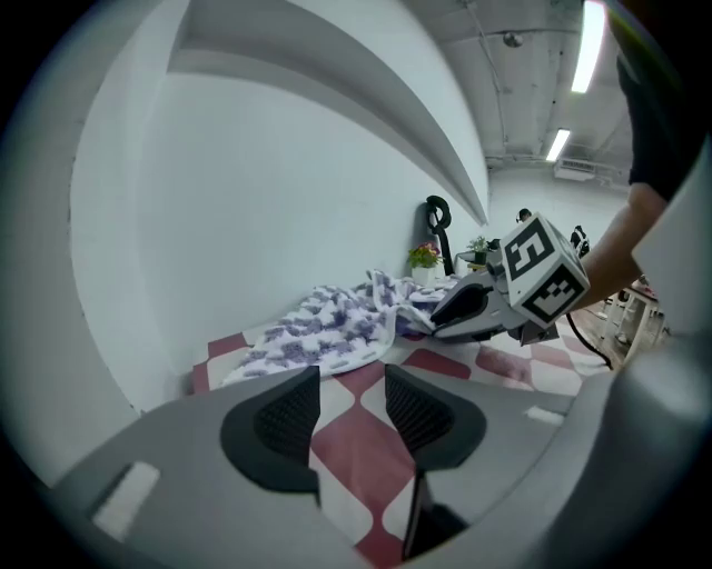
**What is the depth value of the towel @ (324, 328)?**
26.4 cm.

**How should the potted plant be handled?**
Keep it upright, holding the pot.

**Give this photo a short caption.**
Grippers working with a patterned towel

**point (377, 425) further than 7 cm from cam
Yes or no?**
Yes.

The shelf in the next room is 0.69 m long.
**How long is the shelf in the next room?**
0.69 m

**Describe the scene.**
A purple and white towel lies on a red and white patterned surface beside a white wall. A gripper with black-and-white markers reaches toward it from the right, with a person's arm behind it. Potted plants and a bright room with ceiling lights are in the background.

